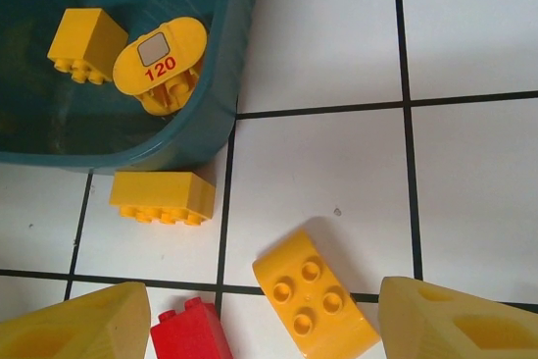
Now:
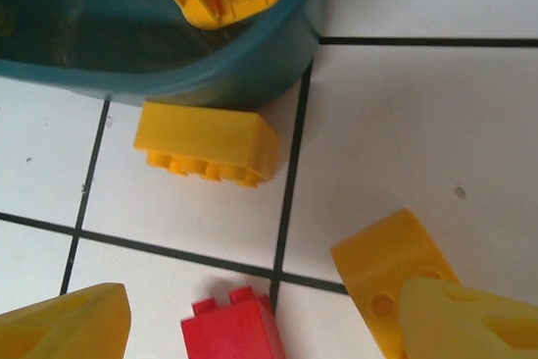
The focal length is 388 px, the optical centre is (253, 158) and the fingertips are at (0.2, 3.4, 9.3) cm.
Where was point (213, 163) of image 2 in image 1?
[166, 209]
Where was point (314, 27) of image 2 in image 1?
[227, 108]
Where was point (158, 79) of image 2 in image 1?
[124, 155]
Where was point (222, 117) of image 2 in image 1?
[168, 176]
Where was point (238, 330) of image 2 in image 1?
[191, 329]
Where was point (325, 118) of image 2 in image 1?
[245, 170]
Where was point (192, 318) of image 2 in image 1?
[158, 324]
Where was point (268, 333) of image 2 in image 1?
[211, 328]
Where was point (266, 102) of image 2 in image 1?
[201, 163]
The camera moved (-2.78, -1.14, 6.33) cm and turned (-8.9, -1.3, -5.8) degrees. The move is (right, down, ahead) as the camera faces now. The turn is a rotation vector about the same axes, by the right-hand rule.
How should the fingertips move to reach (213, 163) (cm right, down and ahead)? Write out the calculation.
Same point in image 1: (166, 209)
Lens distortion: small
Corrected for the turn = (166, 209) rotated by (8.9, 1.3, 5.8) degrees = (174, 140)
Disparity in x = 174 - 213 = -39 px
Pixels from centre = 174 - 253 = -79 px
Depth = (focal length * move right - pixels from centre * move ahead) / disparity = (388 * (-2.78) - (-79) * 6.33) / (-39) = (-1078.64 - (-500.07)) / (-39) = -578.57 / (-39) = 14.8 cm
Right of the camera = (x - centre x) * depth / focal length = (213 - 253) * 14.8 / 388 = -1.5 cm
Down from the camera = (y - centre y) * depth / focal length = (163 - 158) * 14.8 / 388 = 0.2 cm
Offset = (right, down, depth) - fingertips = (-1.5, 0.2, 14.8) - (0.2, 3.4, 9.3) = (-1.7, -3.2, 5.5) cm
Is that point where the fingertips would close? no
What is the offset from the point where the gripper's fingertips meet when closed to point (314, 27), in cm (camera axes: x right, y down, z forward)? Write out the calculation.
Same point in image 1: (227, 108)
Lens distortion: small
Corrected for the turn = (227, 108) rotated by (8.9, 1.3, 5.8) degrees = (244, 43)
Disparity in x = 244 - 314 = -70 px
Pixels from centre = 244 - 253 = -9 px
Depth = (focal length * move right - pixels from centre * move ahead) / disparity = (388 * (-2.78) - (-9) * 6.33) / (-70) = (-1078.64 - (-56.97)) / (-70) = -1021.67 / (-70) = 14.6 cm
Right of the camera = (x - centre x) * depth / focal length = (314 - 253) * 14.6 / 388 = 2.3 cm
Down from the camera = (y - centre y) * depth / focal length = (27 - 158) * 14.6 / 388 = -4.9 cm
Offset = (right, down, depth) - fingertips = (2.3, -4.9, 14.6) - (0.2, 3.4, 9.3) = (2.1, -8.3, 5.3) cm
Is that point where the fingertips would close? no
